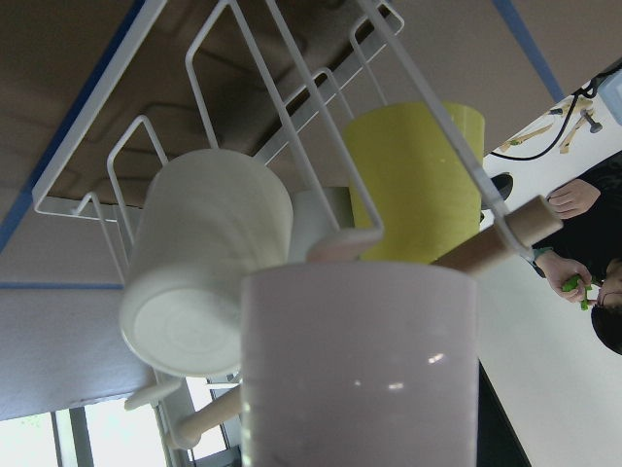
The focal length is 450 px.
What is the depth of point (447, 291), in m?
0.10
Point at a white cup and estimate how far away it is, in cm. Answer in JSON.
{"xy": [203, 273], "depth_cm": 15.0}
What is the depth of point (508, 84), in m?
0.40
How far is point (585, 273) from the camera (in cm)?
107.9
